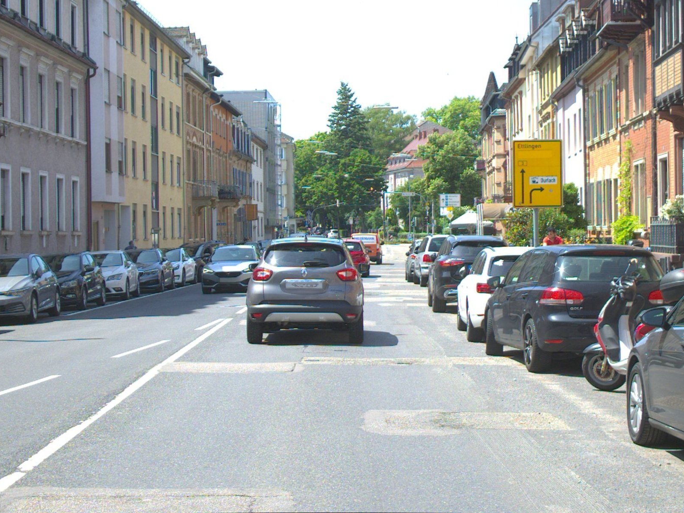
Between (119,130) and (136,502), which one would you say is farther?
(119,130)

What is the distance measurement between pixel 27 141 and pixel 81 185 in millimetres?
7370

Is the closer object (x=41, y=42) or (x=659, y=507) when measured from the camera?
(x=659, y=507)

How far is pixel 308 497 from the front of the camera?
903 centimetres

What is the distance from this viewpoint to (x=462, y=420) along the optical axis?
13332 mm

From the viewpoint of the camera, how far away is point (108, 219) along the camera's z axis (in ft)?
186

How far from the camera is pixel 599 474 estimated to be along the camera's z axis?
10175mm

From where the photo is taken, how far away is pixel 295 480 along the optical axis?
384 inches

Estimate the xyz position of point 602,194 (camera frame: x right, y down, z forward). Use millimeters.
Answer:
(9964, -2360, 56070)

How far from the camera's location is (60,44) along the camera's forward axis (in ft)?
158

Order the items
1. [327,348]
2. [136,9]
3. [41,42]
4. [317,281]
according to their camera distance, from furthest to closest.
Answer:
[136,9]
[41,42]
[327,348]
[317,281]

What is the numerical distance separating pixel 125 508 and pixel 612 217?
45820mm

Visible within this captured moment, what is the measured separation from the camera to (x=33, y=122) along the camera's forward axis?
148 feet

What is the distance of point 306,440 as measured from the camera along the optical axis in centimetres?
1189

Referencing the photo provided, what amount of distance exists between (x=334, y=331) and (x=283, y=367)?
1.95 metres

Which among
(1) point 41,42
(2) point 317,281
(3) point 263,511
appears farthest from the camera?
(1) point 41,42

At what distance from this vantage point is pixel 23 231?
4414 centimetres

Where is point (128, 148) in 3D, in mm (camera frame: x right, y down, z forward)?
(-8485, -4264, 58092)

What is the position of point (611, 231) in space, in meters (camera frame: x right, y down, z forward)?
(9.69, -0.88, 52.79)

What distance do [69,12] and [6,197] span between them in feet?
34.1

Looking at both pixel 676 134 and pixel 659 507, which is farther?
pixel 676 134

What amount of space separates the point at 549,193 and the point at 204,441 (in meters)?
33.6

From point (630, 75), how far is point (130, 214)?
900 inches
